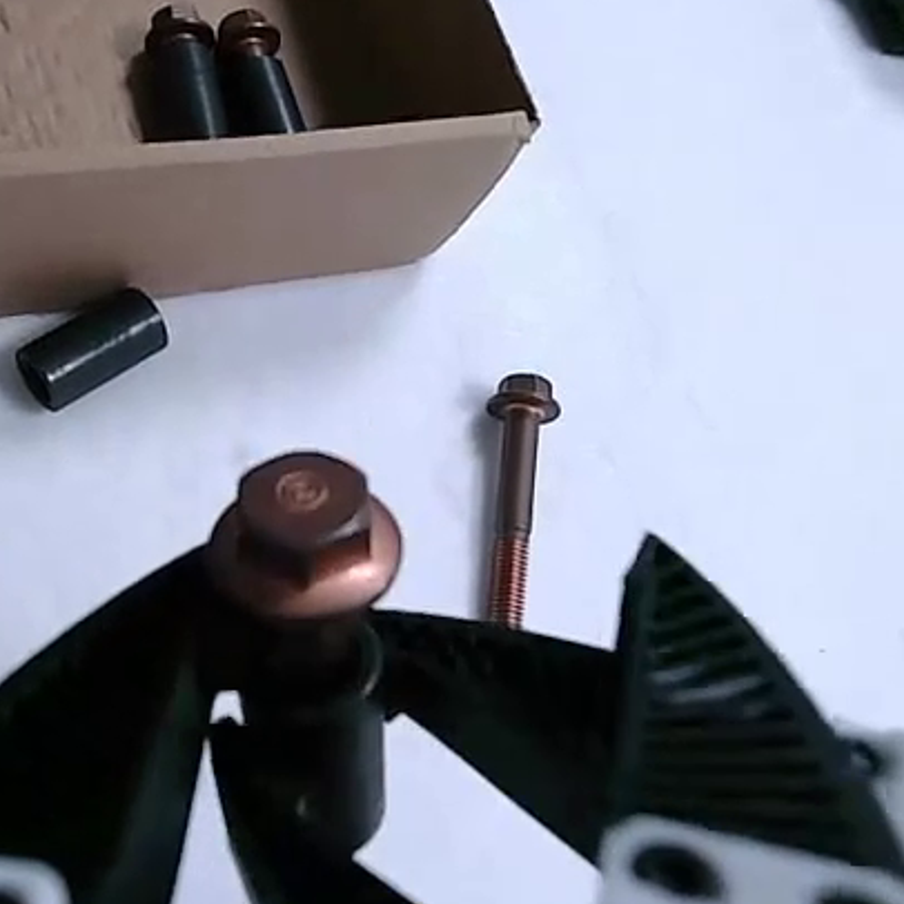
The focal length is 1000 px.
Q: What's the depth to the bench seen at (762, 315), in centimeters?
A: 33.9 centimeters
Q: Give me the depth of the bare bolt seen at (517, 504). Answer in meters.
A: 0.271 meters
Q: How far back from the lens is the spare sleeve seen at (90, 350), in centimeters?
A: 24.4 centimeters
